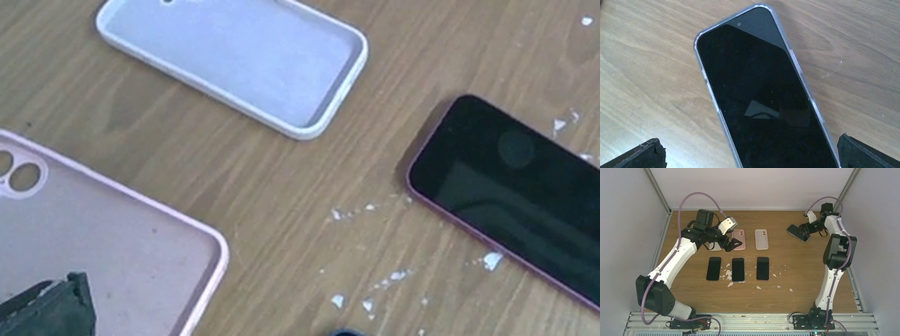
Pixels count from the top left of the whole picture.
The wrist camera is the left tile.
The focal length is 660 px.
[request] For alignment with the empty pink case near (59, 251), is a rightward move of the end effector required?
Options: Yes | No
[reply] No
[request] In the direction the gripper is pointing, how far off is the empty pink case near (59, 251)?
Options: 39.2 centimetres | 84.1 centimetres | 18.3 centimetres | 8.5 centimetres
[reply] 18.3 centimetres
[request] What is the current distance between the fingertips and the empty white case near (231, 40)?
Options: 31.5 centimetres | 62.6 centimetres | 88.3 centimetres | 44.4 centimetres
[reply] 31.5 centimetres
